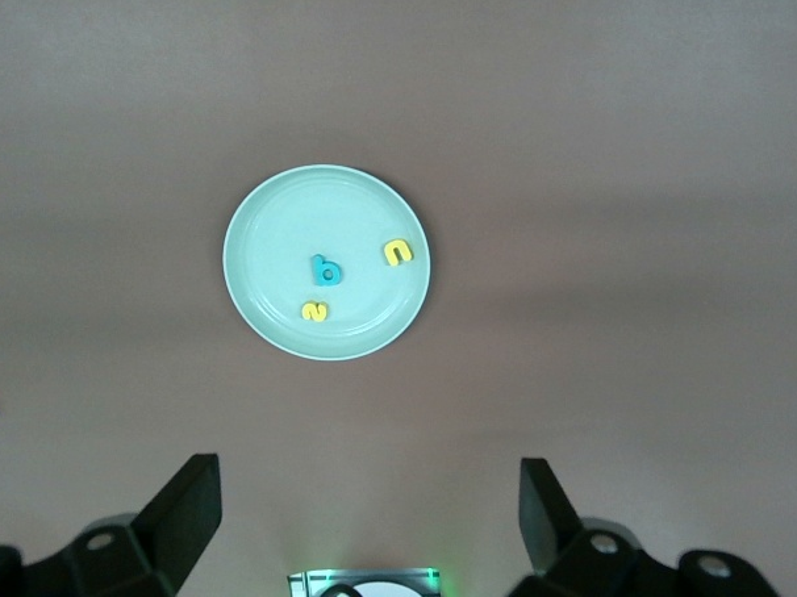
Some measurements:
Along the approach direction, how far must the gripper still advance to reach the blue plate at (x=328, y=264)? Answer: 351 millimeters
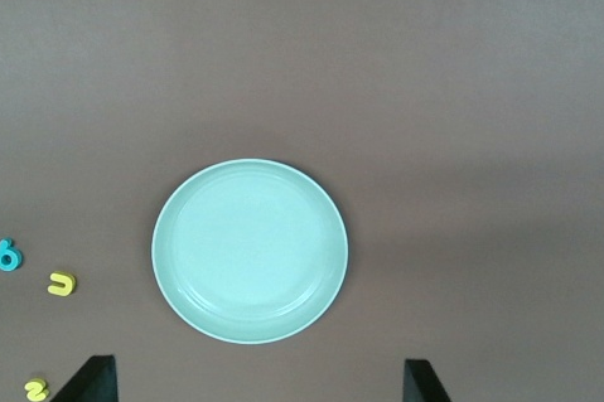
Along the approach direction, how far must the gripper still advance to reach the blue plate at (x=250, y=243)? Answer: 351 millimeters
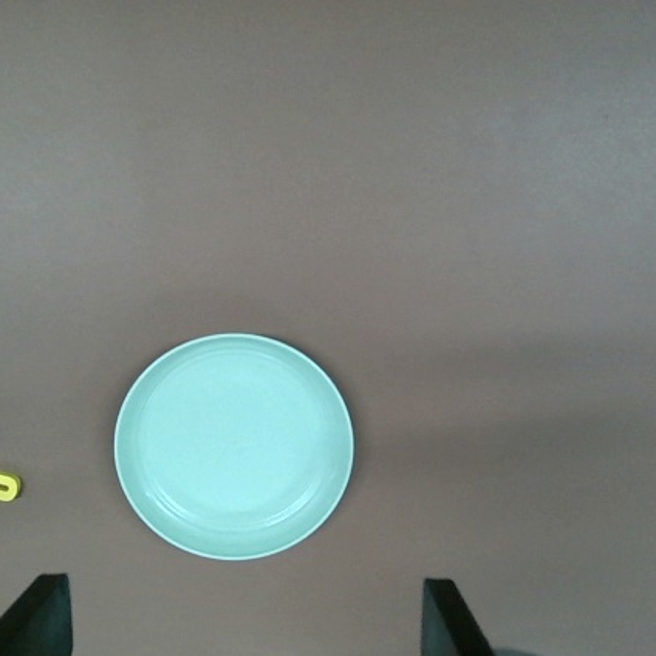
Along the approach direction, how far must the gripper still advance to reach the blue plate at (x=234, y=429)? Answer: 353 millimeters
